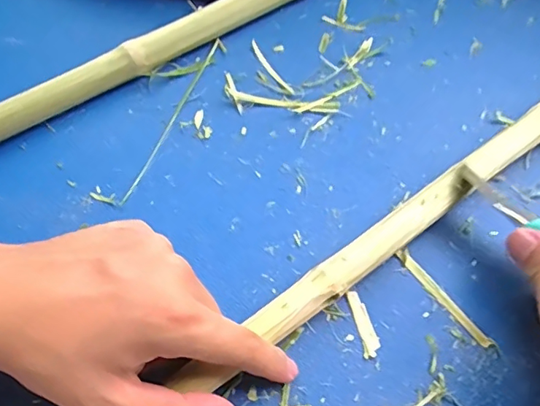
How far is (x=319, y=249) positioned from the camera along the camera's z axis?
0.317 m

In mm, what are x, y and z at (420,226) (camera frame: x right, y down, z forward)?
(83, 16, 314)

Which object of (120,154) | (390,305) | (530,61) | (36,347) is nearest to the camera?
(36,347)

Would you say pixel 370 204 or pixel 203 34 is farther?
pixel 203 34

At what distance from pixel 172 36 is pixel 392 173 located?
17.6 cm

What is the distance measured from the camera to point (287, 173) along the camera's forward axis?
13.58 inches

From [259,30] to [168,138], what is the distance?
0.118 m

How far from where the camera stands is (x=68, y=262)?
224 mm

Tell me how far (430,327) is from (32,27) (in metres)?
0.363

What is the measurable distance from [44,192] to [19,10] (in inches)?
7.30

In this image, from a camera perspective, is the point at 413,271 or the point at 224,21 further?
the point at 224,21

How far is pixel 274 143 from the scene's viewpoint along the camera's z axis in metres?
0.356

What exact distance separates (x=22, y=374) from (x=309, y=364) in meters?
0.150

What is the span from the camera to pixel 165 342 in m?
0.208

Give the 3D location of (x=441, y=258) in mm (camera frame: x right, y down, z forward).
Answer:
(98, 35, 324)

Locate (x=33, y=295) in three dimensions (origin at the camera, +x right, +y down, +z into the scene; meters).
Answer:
(-0.105, 0.040, 0.209)

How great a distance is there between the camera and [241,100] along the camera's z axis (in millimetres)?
371

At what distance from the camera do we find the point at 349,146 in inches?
14.28

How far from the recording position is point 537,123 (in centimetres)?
36.3

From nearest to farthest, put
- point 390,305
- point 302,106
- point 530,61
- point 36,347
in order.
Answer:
point 36,347 → point 390,305 → point 302,106 → point 530,61

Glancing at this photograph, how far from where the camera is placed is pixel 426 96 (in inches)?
15.54

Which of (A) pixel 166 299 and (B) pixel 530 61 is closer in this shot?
(A) pixel 166 299

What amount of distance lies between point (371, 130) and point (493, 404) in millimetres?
184
